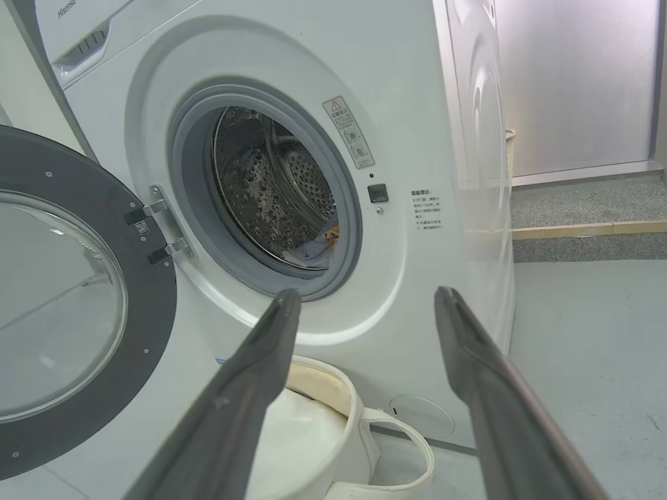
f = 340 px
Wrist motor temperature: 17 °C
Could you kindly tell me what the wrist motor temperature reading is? The wrist motor temperature reading is 17 °C.
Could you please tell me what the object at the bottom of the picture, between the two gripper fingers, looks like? It looks like a white basket or soft container with a looped handle.
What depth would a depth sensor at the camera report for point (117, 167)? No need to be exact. 61cm.
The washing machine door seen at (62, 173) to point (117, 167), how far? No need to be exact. 11cm.
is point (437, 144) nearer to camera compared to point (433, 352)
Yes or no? Yes.
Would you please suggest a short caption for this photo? Gripper facing an open front-loading washing machine
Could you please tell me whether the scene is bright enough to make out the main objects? Yes, the scene is lit well enough to make out the main objects clearly.
